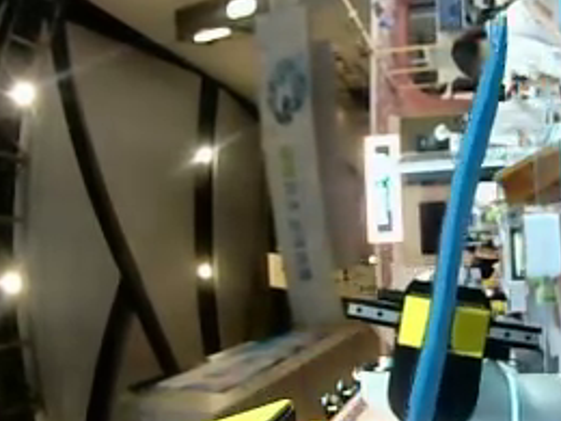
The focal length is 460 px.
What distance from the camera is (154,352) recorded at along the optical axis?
628.0 centimetres

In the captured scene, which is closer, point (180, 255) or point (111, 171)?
point (111, 171)

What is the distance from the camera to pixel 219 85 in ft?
25.357

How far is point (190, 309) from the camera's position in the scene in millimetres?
6974

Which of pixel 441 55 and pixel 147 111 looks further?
pixel 147 111

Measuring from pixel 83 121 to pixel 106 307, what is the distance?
2.412m

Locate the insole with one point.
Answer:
(452, 245)

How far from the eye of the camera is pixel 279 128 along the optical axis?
23.324ft

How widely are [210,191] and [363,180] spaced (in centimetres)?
254.3

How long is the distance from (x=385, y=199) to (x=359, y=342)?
7.969 feet

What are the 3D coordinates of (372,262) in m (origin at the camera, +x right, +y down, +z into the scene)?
(1.476, 0.835, 7.199)

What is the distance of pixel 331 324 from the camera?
7.294 metres

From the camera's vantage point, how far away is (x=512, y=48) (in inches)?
77.87

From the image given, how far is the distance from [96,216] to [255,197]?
3090mm

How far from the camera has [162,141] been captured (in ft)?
22.601

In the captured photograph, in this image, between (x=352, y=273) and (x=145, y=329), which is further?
(x=352, y=273)

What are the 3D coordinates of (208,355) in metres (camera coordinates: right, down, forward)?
(-1.282, 2.233, 7.083)

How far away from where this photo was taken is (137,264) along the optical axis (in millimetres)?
6298
